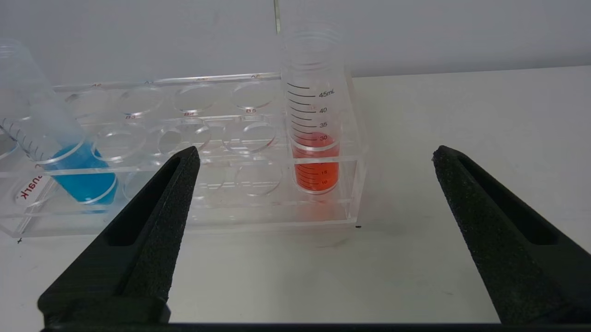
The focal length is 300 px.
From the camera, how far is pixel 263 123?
27.5cm

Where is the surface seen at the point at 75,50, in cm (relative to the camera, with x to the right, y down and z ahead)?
(-22.1, -11.6, 30.0)

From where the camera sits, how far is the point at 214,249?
0.686ft

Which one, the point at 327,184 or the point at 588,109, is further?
the point at 588,109

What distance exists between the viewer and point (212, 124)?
0.262 m

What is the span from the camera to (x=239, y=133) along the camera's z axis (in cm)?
26.4

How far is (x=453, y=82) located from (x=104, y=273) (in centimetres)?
37.0

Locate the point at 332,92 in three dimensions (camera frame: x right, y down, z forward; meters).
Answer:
(0.018, -0.032, 0.135)

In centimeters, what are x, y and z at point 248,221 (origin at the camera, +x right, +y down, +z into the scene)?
(-3.3, 4.3, 22.2)

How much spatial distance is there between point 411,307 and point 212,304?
121 mm

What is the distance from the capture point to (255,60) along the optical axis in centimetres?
31.3

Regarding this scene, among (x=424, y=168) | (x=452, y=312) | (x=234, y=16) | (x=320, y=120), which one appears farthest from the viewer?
(x=234, y=16)

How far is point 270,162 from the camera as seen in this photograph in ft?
0.797

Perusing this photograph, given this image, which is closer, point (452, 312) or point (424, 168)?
point (452, 312)

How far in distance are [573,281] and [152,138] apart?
0.254m

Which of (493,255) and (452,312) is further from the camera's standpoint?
(452,312)

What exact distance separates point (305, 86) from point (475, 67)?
0.303m

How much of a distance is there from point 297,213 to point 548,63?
13.67 inches

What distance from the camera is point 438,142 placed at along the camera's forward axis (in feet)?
0.892

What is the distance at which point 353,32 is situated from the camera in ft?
0.980

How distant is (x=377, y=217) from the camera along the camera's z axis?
22.1 centimetres

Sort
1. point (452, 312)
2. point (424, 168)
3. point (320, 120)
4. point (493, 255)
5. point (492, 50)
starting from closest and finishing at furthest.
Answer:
point (493, 255), point (320, 120), point (452, 312), point (424, 168), point (492, 50)

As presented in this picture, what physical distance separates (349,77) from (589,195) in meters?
0.229
